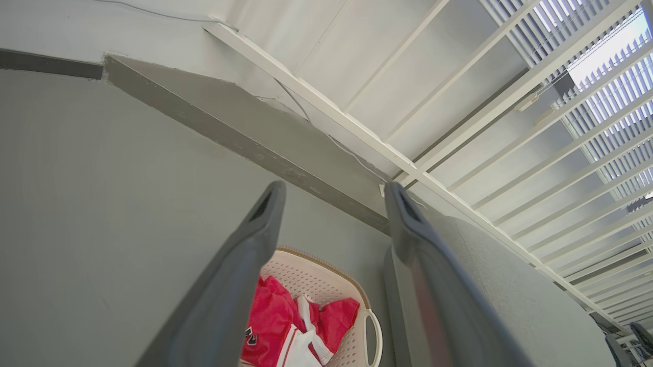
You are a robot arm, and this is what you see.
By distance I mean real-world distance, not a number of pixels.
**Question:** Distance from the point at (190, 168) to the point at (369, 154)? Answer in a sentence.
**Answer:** The real-world distance between the point at (369, 154) and the point at (190, 168) is approximately 78.6 cm.

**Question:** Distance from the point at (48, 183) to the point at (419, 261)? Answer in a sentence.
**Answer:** The real-world distance between the point at (419, 261) and the point at (48, 183) is approximately 63.6 cm.

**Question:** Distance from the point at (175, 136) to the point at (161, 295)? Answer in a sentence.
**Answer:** The real-world distance between the point at (161, 295) and the point at (175, 136) is approximately 41.4 cm.

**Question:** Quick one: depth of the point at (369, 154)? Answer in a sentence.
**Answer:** The point at (369, 154) lies at roughly 118.6 cm from the camera.

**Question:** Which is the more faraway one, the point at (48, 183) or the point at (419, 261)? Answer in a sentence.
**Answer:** Ranking the point at (48, 183) and the point at (419, 261) by depth, the farther comes out as the point at (48, 183).

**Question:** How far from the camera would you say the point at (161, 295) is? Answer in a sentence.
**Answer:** The camera is separated from the point at (161, 295) by 43.5 cm.

